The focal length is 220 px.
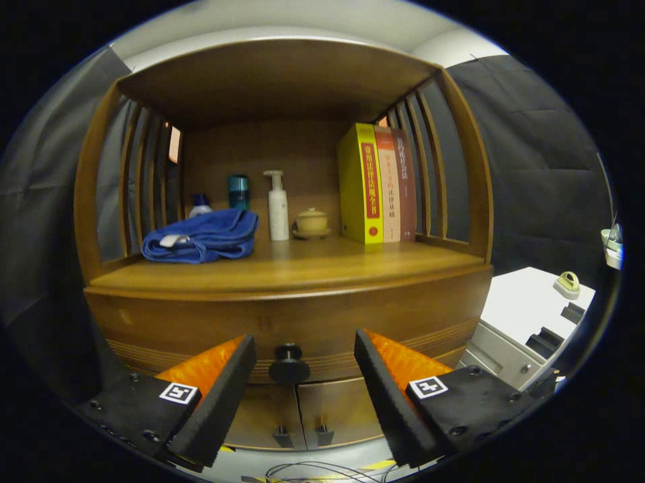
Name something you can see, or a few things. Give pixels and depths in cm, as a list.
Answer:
- countertop (283, 267): 25.7 cm
- drawer (296, 323): 20.0 cm

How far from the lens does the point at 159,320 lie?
0.175m

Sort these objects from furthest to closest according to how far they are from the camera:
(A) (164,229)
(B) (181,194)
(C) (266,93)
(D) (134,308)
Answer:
(B) (181,194) > (C) (266,93) > (A) (164,229) > (D) (134,308)

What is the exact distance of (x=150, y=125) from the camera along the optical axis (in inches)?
11.32

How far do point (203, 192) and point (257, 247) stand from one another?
25.9cm

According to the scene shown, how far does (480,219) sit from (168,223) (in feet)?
1.952

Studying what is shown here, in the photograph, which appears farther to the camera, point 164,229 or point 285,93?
point 285,93

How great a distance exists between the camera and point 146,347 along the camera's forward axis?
0.174 metres

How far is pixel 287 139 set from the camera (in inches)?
20.72

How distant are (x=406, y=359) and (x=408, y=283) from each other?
0.417 feet

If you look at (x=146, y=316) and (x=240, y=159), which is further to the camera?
(x=240, y=159)

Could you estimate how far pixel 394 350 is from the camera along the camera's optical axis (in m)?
0.108

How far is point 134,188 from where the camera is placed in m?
0.279

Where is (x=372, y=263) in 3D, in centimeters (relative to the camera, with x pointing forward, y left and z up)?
(26.1, -6.1, -3.1)

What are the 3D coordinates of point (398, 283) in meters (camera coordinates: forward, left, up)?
(0.213, -0.078, -0.048)

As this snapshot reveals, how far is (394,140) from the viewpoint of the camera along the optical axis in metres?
0.396

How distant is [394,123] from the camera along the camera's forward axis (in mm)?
449

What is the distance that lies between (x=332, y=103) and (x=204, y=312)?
21.49 inches
